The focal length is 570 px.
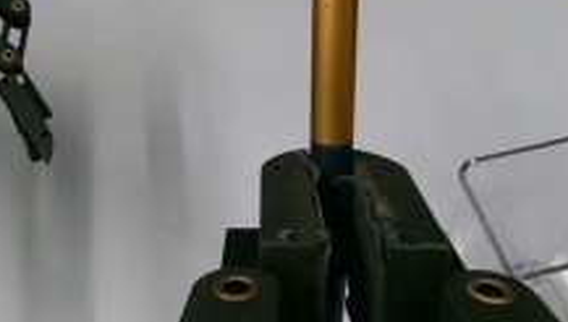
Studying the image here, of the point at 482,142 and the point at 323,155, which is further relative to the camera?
the point at 482,142

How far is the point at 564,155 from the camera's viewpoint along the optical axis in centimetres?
20.5

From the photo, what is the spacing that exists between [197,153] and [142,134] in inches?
1.61

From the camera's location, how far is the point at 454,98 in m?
0.352

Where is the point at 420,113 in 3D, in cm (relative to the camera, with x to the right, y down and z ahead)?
(8.3, -2.9, 34.8)

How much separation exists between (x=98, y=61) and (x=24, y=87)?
164 mm

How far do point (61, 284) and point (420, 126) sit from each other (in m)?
0.222

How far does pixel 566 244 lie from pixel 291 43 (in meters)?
0.224

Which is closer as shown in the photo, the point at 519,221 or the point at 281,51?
the point at 519,221

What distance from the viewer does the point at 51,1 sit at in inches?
17.26

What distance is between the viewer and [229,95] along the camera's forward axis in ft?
1.218

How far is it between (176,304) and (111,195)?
8.4 centimetres

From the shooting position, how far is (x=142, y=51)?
15.84 inches

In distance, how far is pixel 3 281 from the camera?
12.09 inches

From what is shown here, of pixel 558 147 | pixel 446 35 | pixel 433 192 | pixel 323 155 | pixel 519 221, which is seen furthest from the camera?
pixel 446 35

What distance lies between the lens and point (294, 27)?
0.402 meters

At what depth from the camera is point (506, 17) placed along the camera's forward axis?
0.389 meters

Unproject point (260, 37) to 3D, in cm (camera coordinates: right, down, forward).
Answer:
(-1.7, -8.7, 39.9)

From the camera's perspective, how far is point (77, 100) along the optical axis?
1.248 ft

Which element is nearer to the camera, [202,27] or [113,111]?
[113,111]

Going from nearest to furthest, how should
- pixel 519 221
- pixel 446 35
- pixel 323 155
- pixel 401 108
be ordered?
pixel 323 155 < pixel 519 221 < pixel 401 108 < pixel 446 35

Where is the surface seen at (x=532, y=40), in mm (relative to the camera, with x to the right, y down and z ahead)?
(163, -79, 374)

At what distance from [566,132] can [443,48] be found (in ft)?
0.310
